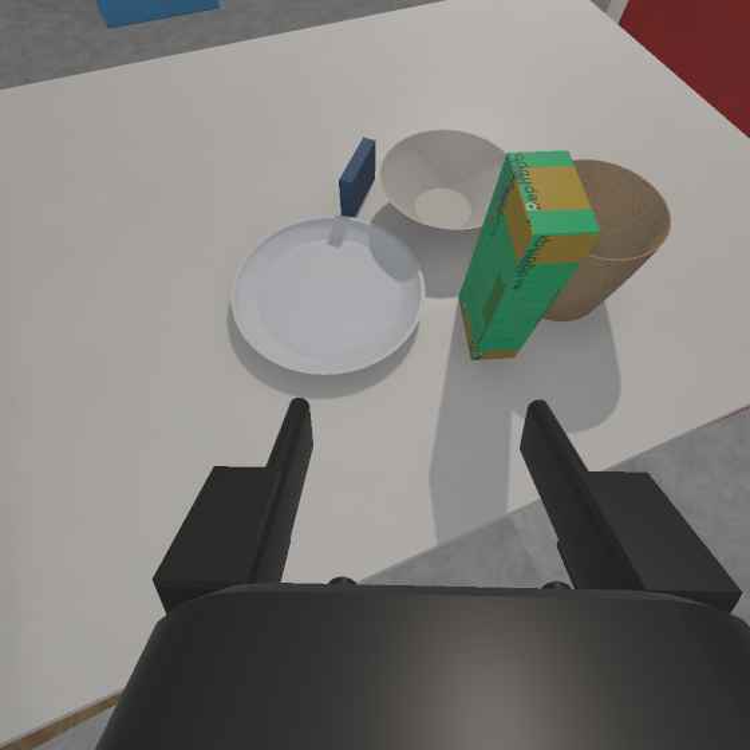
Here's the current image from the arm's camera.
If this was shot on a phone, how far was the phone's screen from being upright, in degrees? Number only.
65
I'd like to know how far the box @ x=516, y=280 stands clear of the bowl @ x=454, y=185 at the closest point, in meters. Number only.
0.04
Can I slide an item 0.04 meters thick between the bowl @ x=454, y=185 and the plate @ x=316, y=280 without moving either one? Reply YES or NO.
NO.
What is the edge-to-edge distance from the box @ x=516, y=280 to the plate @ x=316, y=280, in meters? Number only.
0.03
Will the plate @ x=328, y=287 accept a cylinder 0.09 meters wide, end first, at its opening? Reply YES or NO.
YES.
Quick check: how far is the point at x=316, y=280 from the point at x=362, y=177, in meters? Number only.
0.12
